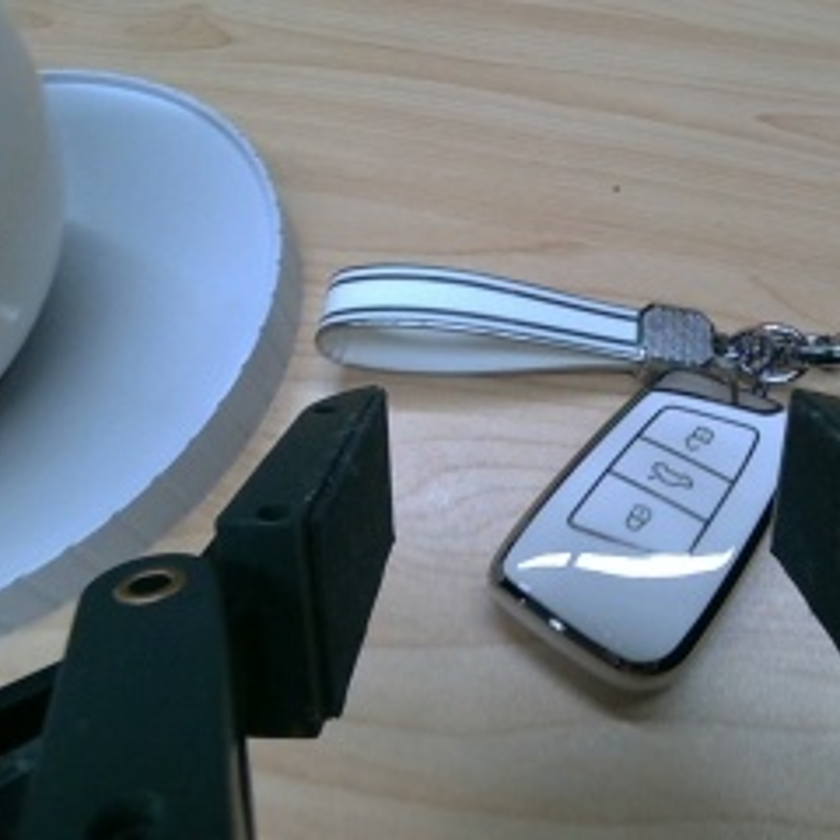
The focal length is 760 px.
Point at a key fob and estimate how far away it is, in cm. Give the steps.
Pixel: (631, 547)
Edge pixels: (574, 459), (737, 575)
Size in pixels = sqrt((737 - 574)^2 + (575 - 459)^2) = 200 px
True size ≈ 3.7 cm
Depth = focal length * true size / size in pixels = 760 * 3.7 / 200 = 14.1 cm
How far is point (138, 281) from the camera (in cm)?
18.0
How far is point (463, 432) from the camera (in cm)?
17.1
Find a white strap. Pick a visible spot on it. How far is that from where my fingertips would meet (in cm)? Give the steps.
Where the fingertips would meet: pixel (583, 464), depth ≈ 11.2 cm
White strap: pixel (418, 320), depth ≈ 16.4 cm
Forward = object depth - fingertip depth = 16.4 - 11.2 = 5.2 cm
Right of the fingertips ≈ -3.1 cm
Down from the fingertips ≈ -2.8 cm
Total distance = sqrt(forward^2 + right^2 + down^2) = sqrt(5.2^2 + (-3.1)^2 + (-2.8)^2) = 6.7 cm
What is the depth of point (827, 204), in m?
0.203
